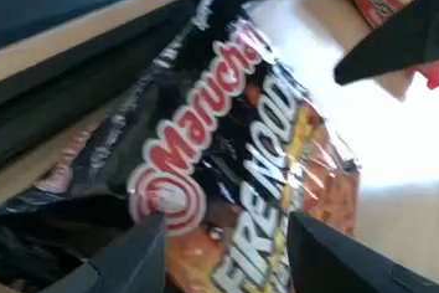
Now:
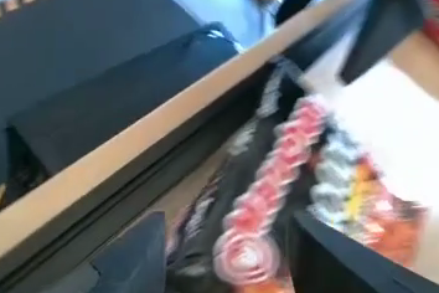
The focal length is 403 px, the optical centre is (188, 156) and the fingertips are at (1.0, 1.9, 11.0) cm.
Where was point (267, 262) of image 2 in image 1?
[191, 209]
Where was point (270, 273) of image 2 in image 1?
[194, 224]
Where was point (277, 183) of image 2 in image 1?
[209, 111]
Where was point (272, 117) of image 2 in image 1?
[203, 33]
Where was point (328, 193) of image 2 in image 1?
[269, 132]
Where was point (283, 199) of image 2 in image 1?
[213, 132]
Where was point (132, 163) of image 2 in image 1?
[27, 71]
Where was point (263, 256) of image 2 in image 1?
[187, 200]
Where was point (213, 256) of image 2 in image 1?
[128, 191]
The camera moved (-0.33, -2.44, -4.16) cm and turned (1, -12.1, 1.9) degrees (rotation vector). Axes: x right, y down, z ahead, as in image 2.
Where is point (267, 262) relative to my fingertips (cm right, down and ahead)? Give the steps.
Same point in image 1: (191, 209)
Lens distortion: small
Corrected for the turn = (191, 209) rotated by (-1, 12.1, -1.9) degrees = (280, 216)
Shift in y = 216 - 262 = -46 px
Pixels from centre = 216 - 156 = 60 px
Depth = (focal length × move down - pixels from centre × move ahead) / shift = (403 × (-2.44) - 60 × (-4.16)) / (-46) = (-983.32 - (-249.6)) / (-46) = -733.72 / (-46) = 16.0 cm
Right of the camera = (x - centre x) × depth / focal length = (267 - 188) × 16.0 / 403 = 3.1 cm
Down from the camera = (y - centre y) × depth / focal length = (262 - 156) × 16.0 / 403 = 4.2 cm
Offset = (right, down, depth) - fingertips = (3.1, 4.2, 16.0) - (1.0, 1.9, 11.0) = (2.1, 2.3, 5.0) cm
Would the fingertips close on that exact spot? no
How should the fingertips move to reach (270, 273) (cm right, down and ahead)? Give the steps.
Same point in image 1: (194, 224)
Lens distortion: small
Corrected for the turn = (194, 224) rotated by (-1, 12.1, -1.9) degrees = (283, 232)
Shift in y = 232 - 273 = -41 px
Pixels from centre = 232 - 156 = 76 px
Depth = (focal length × move down - pixels from centre × move ahead) / shift = (403 × (-2.44) - 76 × (-4.16)) / (-41) = (-983.32 - (-316.16)) / (-41) = -667.16 / (-41) = 16.3 cm
Right of the camera = (x - centre x) × depth / focal length = (270 - 188) × 16.3 / 403 = 3.3 cm
Down from the camera = (y - centre y) × depth / focal length = (273 - 156) × 16.3 / 403 = 4.7 cm
Offset = (right, down, depth) - fingertips = (3.3, 4.7, 16.3) - (1.0, 1.9, 11.0) = (2.3, 2.8, 5.3) cm
Would the fingertips close on that exact spot? no
